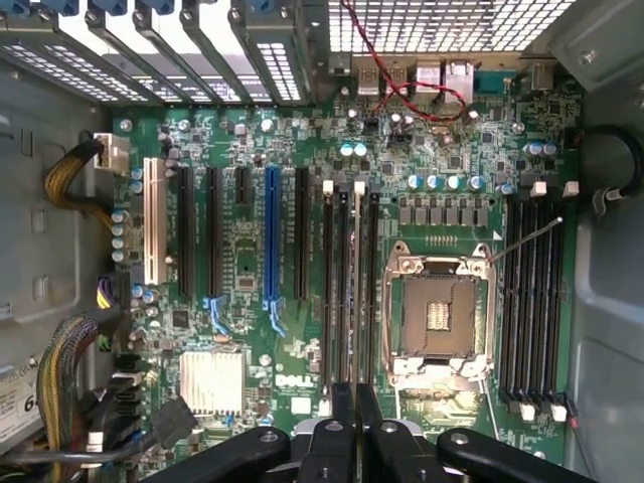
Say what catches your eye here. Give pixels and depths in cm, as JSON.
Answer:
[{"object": "processor socket", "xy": [439, 312], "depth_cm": 27.6}]

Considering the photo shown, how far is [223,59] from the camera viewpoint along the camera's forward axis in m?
0.200

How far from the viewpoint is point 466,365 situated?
0.275 meters

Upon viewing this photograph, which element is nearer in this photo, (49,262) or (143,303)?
(49,262)

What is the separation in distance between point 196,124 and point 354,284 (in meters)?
0.158

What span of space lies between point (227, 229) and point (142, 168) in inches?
2.94

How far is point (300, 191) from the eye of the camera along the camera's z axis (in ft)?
0.885

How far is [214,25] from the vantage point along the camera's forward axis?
169 mm

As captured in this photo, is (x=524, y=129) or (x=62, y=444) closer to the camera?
(x=62, y=444)

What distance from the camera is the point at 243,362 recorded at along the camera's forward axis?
27.8 cm

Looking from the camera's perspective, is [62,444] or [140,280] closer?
[62,444]

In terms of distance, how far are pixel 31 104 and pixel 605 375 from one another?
370 millimetres

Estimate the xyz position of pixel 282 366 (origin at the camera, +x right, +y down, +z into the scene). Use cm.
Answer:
(-2.8, 8.7, 28.5)

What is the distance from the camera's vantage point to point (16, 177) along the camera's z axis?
208 mm

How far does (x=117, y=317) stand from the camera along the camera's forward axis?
229 millimetres

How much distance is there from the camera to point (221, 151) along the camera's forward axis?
0.913 feet

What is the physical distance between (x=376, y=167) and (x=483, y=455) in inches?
8.38

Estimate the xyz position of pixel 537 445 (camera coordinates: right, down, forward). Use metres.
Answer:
(0.155, 0.142, 0.279)
